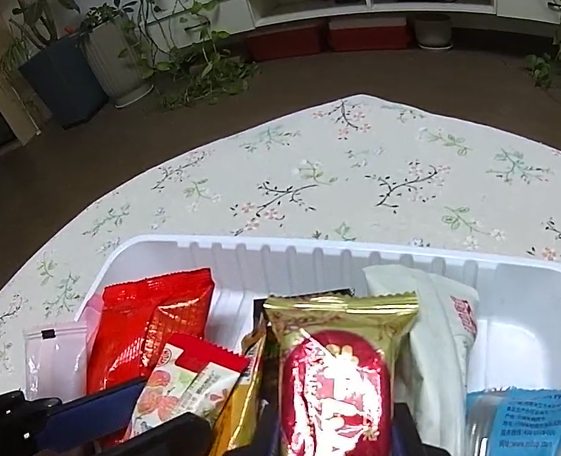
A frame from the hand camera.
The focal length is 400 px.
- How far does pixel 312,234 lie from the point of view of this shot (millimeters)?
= 254
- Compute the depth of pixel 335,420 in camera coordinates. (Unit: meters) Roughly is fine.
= 0.10
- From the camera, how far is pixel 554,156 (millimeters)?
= 251
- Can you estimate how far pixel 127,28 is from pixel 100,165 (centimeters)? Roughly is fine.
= 75
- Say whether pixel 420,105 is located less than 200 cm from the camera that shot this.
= yes
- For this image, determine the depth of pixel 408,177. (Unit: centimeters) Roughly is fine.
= 27
